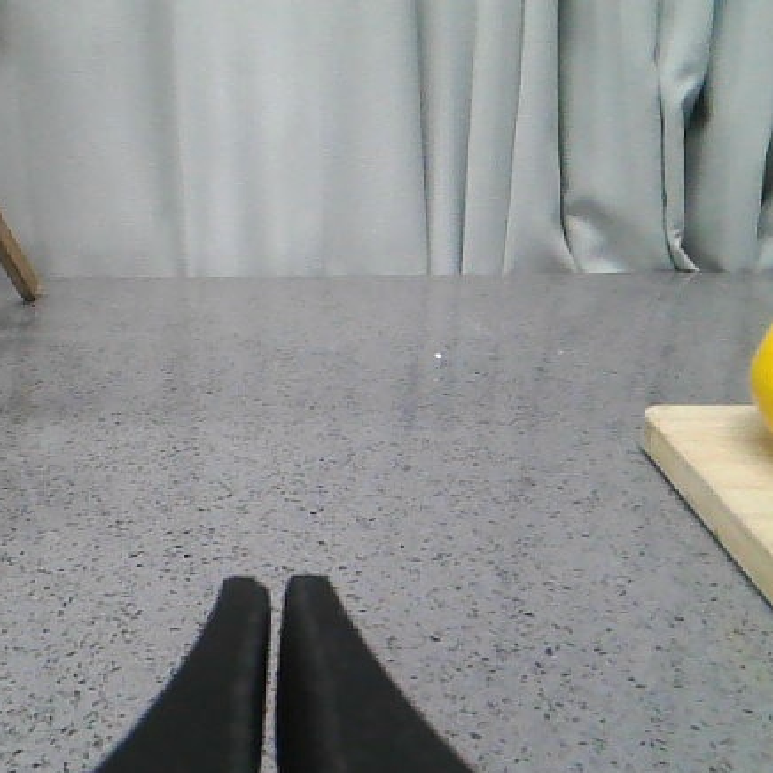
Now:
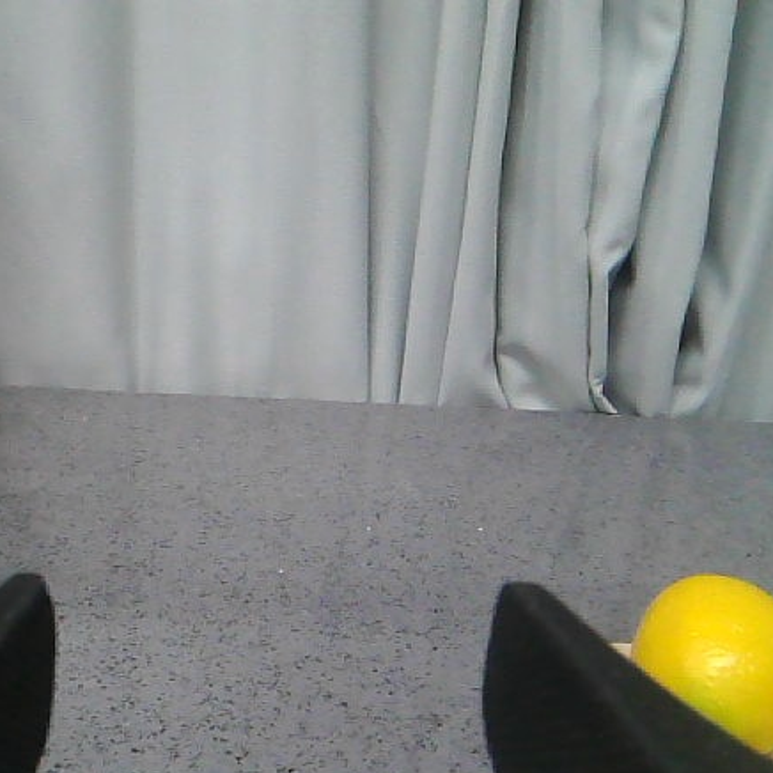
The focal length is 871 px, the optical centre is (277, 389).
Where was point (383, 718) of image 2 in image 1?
[470, 481]
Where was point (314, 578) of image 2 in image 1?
[383, 390]
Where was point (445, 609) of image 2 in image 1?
[529, 406]
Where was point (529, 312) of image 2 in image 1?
[597, 162]
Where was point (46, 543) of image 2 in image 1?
[100, 375]
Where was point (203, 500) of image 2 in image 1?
[260, 343]
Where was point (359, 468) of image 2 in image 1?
[423, 317]
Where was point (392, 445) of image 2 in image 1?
[457, 301]
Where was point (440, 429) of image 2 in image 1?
[507, 289]
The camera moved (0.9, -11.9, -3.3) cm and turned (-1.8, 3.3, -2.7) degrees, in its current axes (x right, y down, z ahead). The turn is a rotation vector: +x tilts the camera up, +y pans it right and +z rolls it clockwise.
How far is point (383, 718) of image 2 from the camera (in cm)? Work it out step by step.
In image 1: (470, 481)
Lens distortion: small
Corrected for the turn = (470, 481) rotated by (1.8, -3.3, 2.7) degrees = (414, 460)
Disparity in y = 460 - 718 = -258 px
Pixels from centre = 460 - 389 = 71 px
Depth = (focal length * move down - pixels from centre * move ahead) / disparity = (871 * (-11.9) - 71 * (-3.3)) / (-258) = (-10364.9 - (-234.3)) / (-258) = -10130.6 / (-258) = 39.3 cm
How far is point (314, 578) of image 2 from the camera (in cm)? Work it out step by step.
In image 1: (383, 390)
Lens distortion: small
Corrected for the turn = (383, 390) rotated by (1.8, -3.3, 2.7) degrees = (333, 366)
Disparity in y = 366 - 578 = -212 px
Pixels from centre = 366 - 389 = -23 px
Depth = (focal length * move down - pixels from centre * move ahead) / disparity = (871 * (-11.9) - (-23) * (-3.3)) / (-212) = (-10364.9 - 75.9) / (-212) = -10440.8 / (-212) = 49.2 cm
